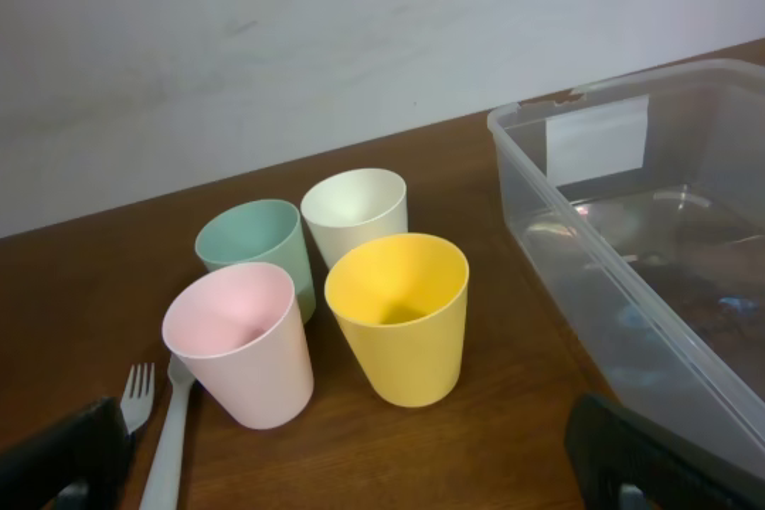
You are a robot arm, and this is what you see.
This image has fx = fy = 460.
1. Is the separation between the container seen at (658,231) and the tool tip below 5.8 in? (yes/no)
No
2. gripper pushed 16 in where it points... still short of the pale green cup seen at (255,234)? (yes/no)
No
3. Tell me which way, left or right, the TCP should go for the pale green cup seen at (255,234).
left
